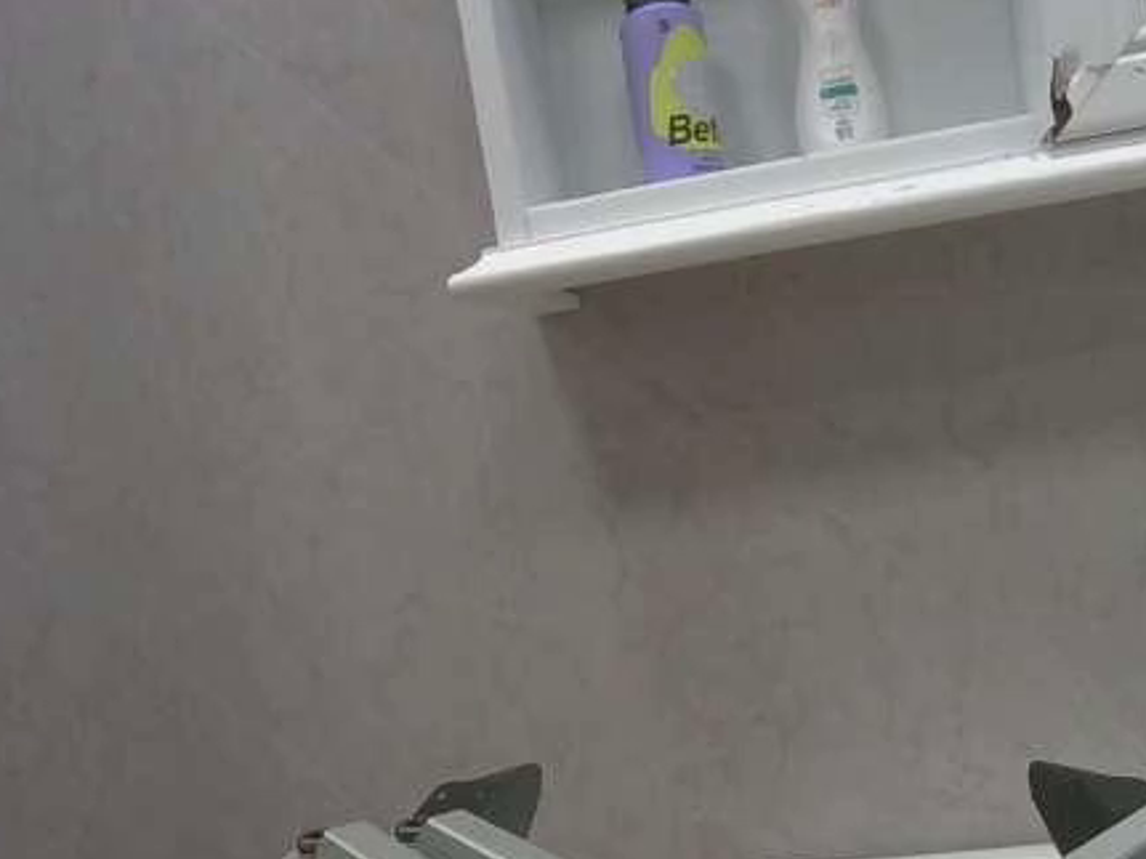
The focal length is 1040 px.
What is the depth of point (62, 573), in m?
0.708
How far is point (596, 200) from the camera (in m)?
0.514
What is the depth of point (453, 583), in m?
0.669
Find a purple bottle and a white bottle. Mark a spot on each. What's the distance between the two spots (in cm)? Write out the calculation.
Purple bottle: at (679, 128), depth: about 53.5 cm
White bottle: at (844, 110), depth: about 53.9 cm
Gap in the image plane: about 8.6 cm
Depth gap = 53.9 - 53.5 = 0.4 cm
Distance = sqrt(gap in the image plane^2 + depth gap^2) = sqrt(8.6^2 + 0.4^2) = 8.6 cm
